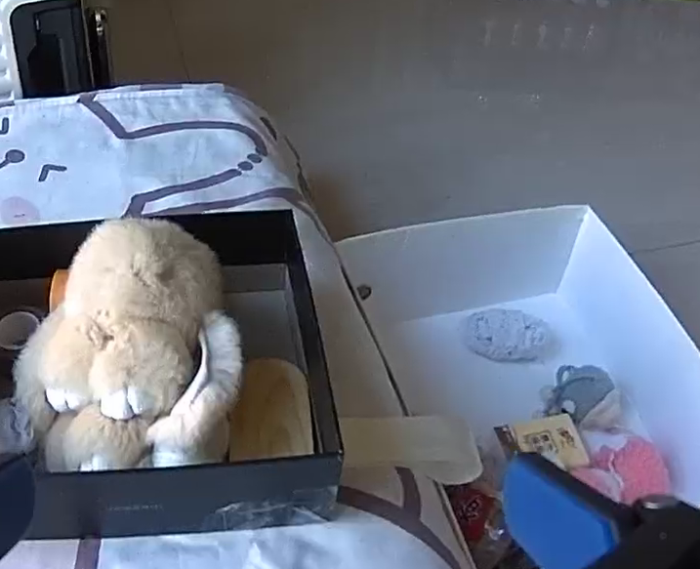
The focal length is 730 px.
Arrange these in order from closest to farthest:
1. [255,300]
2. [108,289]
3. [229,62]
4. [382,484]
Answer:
1. [108,289]
2. [382,484]
3. [255,300]
4. [229,62]

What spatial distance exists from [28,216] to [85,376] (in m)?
0.226

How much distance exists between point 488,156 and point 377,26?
15.05 inches

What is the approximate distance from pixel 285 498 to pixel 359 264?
0.324 metres

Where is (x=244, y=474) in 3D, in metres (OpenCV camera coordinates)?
(-0.046, 0.085, 0.314)

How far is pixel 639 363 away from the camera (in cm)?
61.3

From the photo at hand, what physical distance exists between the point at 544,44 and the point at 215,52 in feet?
1.855

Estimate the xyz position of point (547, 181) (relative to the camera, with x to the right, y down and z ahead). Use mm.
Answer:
(251, -130, 896)

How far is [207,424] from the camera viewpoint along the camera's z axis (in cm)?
32.0

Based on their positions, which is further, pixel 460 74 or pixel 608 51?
pixel 608 51

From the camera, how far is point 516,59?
1.135 meters

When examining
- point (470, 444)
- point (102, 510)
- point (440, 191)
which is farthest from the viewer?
point (440, 191)

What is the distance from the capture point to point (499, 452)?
1.914 ft

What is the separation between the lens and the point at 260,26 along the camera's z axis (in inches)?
44.79

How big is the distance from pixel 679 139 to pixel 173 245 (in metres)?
0.905

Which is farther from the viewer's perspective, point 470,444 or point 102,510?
point 470,444

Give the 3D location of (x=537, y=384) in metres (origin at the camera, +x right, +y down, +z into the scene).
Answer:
(0.171, 0.089, 0.642)

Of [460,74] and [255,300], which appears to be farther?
[460,74]

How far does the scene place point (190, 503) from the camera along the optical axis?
325 millimetres

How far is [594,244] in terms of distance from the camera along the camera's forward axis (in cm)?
66.1

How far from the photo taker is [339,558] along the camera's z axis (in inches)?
13.88

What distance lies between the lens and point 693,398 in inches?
21.62

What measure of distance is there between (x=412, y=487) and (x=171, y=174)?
31.0 cm
